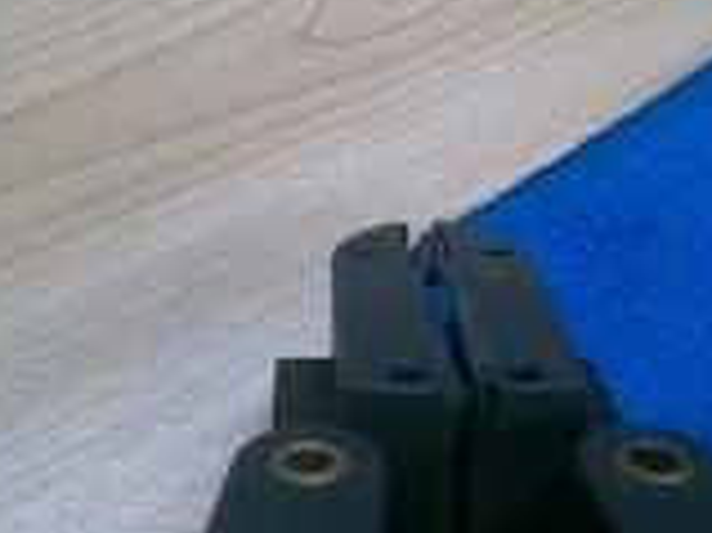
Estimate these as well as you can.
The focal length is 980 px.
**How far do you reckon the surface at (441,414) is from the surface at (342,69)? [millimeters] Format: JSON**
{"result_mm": 78}

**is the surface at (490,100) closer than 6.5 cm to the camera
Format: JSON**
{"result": false}

